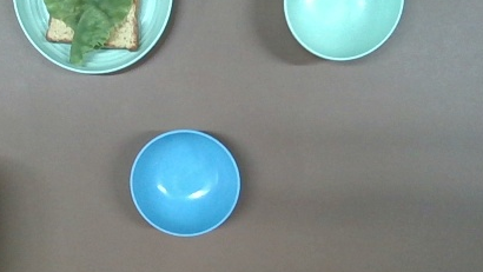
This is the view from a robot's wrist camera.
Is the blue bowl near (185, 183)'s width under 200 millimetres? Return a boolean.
True
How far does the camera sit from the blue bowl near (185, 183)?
Maybe 61.2 centimetres.
